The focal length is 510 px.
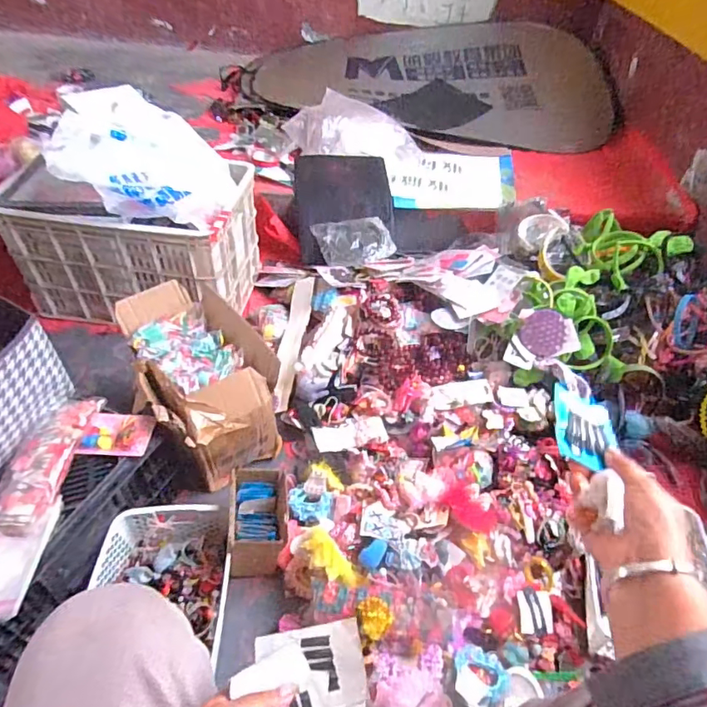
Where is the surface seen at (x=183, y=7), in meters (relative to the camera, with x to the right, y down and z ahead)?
(-0.714, -1.461, 2.226)

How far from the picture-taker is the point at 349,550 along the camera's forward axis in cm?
83.0

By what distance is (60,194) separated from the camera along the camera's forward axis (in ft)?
4.113

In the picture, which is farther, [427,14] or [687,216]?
[427,14]

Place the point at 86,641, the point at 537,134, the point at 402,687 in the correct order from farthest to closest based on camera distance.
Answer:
the point at 537,134, the point at 402,687, the point at 86,641

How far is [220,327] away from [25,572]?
481 millimetres

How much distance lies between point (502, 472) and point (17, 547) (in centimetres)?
80.0

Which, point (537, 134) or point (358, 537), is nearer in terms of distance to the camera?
point (358, 537)

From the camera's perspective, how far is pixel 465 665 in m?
0.747

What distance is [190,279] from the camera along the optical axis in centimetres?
116.4

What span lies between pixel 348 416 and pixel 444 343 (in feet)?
0.922

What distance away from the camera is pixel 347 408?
1.125 metres

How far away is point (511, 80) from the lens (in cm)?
213.5

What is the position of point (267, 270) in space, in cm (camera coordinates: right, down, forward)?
(-24.4, -23.6, 148.0)

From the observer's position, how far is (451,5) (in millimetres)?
2252

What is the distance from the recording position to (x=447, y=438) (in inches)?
39.49

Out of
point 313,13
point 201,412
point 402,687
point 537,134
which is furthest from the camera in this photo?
point 313,13

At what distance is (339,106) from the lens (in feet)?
5.317

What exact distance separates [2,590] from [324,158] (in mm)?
1312

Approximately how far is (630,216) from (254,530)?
142.3 centimetres

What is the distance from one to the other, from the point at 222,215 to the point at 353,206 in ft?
1.471

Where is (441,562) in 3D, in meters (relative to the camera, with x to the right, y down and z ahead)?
(0.150, 0.356, 0.849)
